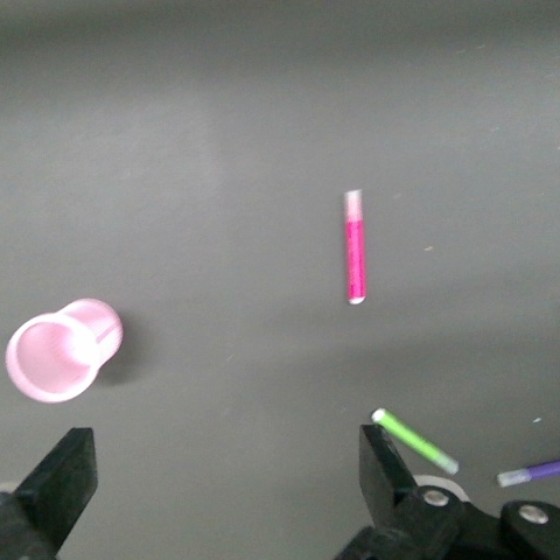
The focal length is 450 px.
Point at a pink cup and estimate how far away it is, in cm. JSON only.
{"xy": [56, 355], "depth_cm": 53.6}
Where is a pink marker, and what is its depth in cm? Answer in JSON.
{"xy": [354, 207], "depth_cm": 53.1}
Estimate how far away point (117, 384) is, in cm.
56.2
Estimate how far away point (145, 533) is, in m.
0.594
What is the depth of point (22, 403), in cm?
56.3
